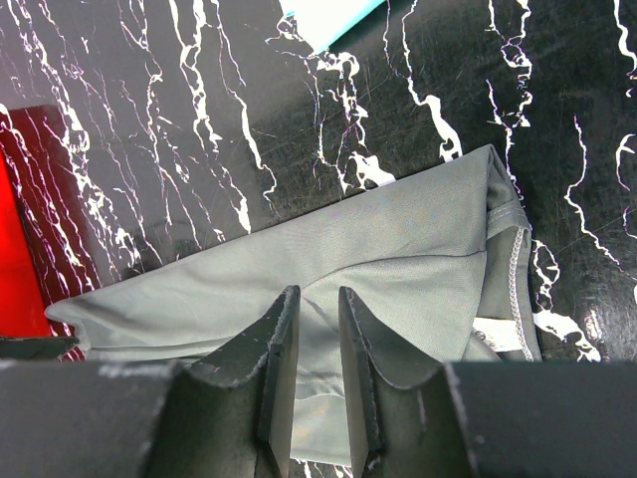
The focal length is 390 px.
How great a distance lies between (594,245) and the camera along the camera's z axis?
209mm

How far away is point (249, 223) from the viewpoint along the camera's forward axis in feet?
1.094

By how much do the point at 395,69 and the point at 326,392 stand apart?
0.258m

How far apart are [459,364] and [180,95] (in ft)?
1.168

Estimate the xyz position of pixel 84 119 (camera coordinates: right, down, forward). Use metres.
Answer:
(-0.257, -0.133, 0.415)

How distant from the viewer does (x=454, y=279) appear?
242mm

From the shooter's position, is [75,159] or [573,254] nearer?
[573,254]

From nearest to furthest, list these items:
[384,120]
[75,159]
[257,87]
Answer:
1. [384,120]
2. [257,87]
3. [75,159]

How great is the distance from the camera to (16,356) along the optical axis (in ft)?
1.540

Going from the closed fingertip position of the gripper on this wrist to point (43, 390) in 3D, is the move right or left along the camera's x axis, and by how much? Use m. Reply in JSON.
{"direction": "left", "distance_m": 0.022}

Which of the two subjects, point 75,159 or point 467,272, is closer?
point 467,272

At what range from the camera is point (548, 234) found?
219mm

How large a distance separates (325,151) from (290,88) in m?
0.053

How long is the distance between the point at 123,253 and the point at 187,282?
11.3cm

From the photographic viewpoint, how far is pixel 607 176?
7.80 inches

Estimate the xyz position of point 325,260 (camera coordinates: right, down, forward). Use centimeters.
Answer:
(0.3, 1.3, 29.6)

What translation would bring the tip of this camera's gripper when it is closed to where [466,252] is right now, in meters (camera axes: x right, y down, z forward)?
(0.088, -0.014, 0.085)

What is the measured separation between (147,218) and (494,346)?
1.126 feet

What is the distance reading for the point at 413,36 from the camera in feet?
0.745

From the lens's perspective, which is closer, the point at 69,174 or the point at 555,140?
the point at 555,140

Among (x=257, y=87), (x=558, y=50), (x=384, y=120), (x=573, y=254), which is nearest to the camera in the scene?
(x=558, y=50)

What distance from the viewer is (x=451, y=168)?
233mm

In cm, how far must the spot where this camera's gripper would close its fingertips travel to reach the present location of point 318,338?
17.9

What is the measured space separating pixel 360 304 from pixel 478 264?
0.456ft

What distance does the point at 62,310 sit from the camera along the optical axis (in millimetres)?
524

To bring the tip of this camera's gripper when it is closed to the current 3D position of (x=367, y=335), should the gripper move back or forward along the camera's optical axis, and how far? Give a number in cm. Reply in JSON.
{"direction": "back", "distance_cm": 5.5}

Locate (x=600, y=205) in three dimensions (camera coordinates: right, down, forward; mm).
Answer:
(147, -20, 203)
